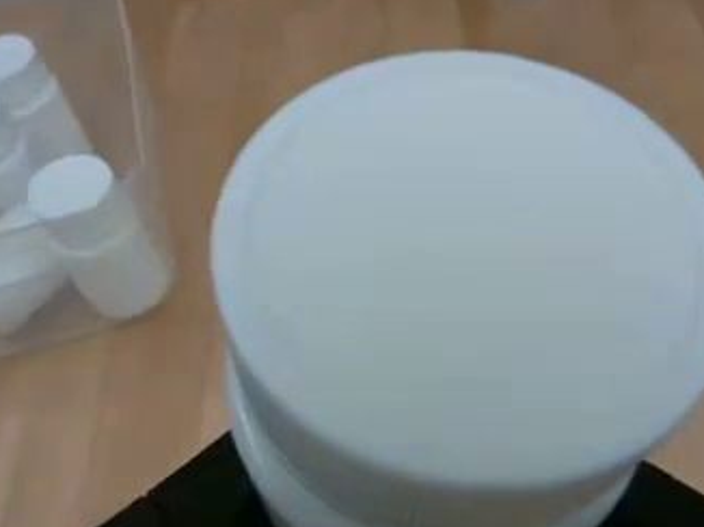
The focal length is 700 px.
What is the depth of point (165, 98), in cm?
42.8
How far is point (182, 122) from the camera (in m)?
0.414
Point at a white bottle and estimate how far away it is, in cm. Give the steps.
Position in the image: (5, 68)
Edges: (9, 115), (58, 82)
Size in the image = sqrt((58 - 9)**2 + (115 - 82)**2) = 59 px
Physical size ~ 2.9 cm
Distance from the camera = focal length * physical size / size in the image = 700 * 2.9 / 59 = 34.4 cm
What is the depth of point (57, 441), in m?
0.303
